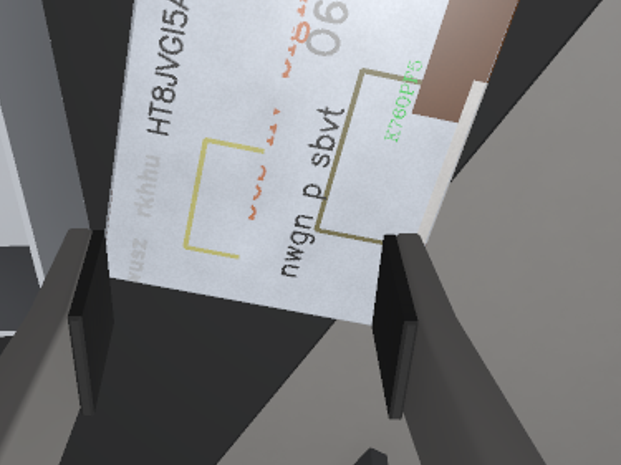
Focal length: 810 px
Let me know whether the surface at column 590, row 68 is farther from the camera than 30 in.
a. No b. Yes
b
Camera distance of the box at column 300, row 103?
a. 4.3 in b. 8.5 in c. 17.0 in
b
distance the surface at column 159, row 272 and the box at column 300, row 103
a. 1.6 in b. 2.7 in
b
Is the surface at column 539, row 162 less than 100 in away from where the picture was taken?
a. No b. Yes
b
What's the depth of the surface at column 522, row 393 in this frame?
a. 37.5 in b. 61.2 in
b
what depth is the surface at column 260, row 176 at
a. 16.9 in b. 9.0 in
b
